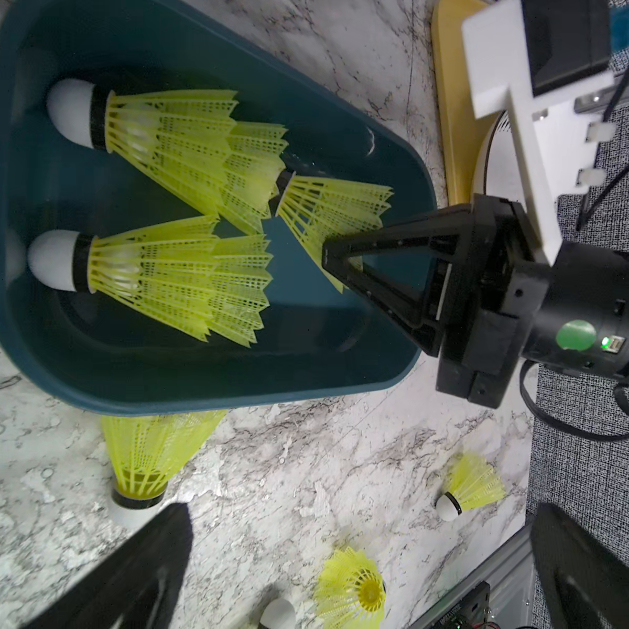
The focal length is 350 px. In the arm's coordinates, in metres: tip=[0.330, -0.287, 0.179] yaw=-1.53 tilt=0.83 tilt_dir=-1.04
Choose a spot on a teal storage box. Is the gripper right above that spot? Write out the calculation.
Teal storage box: at (94, 352)
Going straight down, the gripper lands at: (202, 413)
Error right in the image ≈ -0.035 m
Error up in the image ≈ 0.026 m
Image right, in the arm's axes = (cos(yaw), sin(yaw)) = (cos(-1.53), sin(-1.53)) = (0.041, -0.999)
Image up, in the arm's axes = (-sin(yaw), cos(yaw)) = (0.999, 0.041)
Move = error right × image right + error up × image up = -0.035 × (0.041, -0.999) + 0.026 × (0.999, 0.041) = (0.025, 0.036) m
Goal = tip + move = (0.330, -0.287) + (0.025, 0.036) = (0.355, -0.251) m
Length of the move = √(0.025² + 0.036²) = 0.044 m
Lined up (within 0.02 m)? 0.044 ≥ 0.02, so no
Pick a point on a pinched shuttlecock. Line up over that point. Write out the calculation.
Pinched shuttlecock: at (349, 595)
Going straight down, the gripper lands at: (202, 413)
Error right in the image ≈ 0.140 m
Error up in the image ≈ -0.209 m
Image right, in the arm's axes = (cos(yaw), sin(yaw)) = (cos(-1.53), sin(-1.53)) = (0.041, -0.999)
Image up, in the arm's axes = (-sin(yaw), cos(yaw)) = (0.999, 0.041)
Move = error right × image right + error up × image up = 0.140 × (0.041, -0.999) + (-0.209) × (0.999, 0.041) = (-0.203, -0.148) m
Goal = tip + move = (0.330, -0.287) + (-0.203, -0.148) = (0.127, -0.435) m
Length of the move = √((-0.203)² + (-0.148)²) = 0.251 m
Lined up to begin with (within 0.02 m)? 0.251 ≥ 0.02, so no
